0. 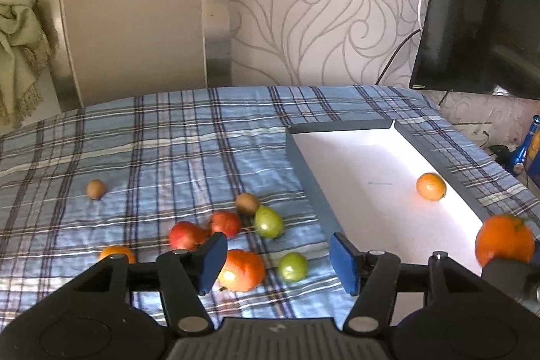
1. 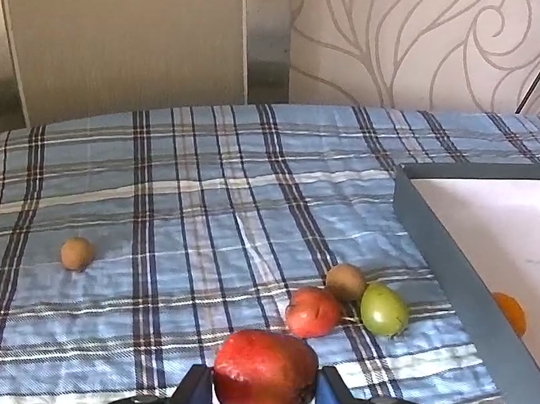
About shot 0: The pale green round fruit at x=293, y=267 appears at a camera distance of 9.1 in.
